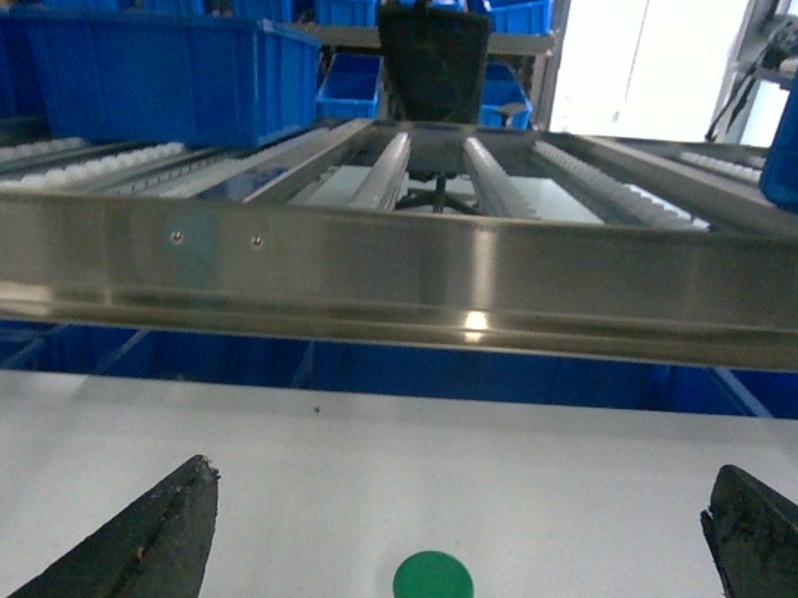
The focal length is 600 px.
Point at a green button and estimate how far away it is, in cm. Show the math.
Location: (433, 589)
Edges: (393, 588), (473, 588)
Size in the image = 473 - 393 = 80 px
Physical size ≈ 3.8 cm
Depth = focal length * physical size / size in the image = 600 * 3.8 / 80 = 28.5 cm
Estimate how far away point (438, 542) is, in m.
0.389
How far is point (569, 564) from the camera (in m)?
0.381
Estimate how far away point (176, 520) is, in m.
0.084
